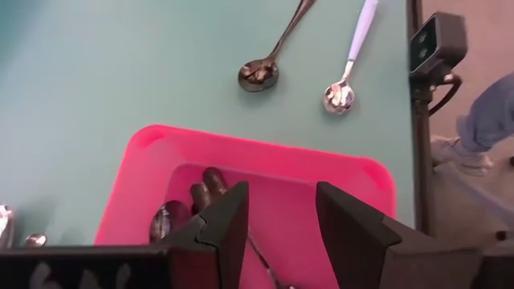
Input: Suppose you stand behind the camera facing the same way. Which shoulder, left or right, is the silver spoon at (36,239) closer to?
Output: left
Input: Once the picture is given a quarter turn to the right, is the all-metal spoon at (258,76) positioned lower or higher than the silver spoon at (36,239)?
Output: lower
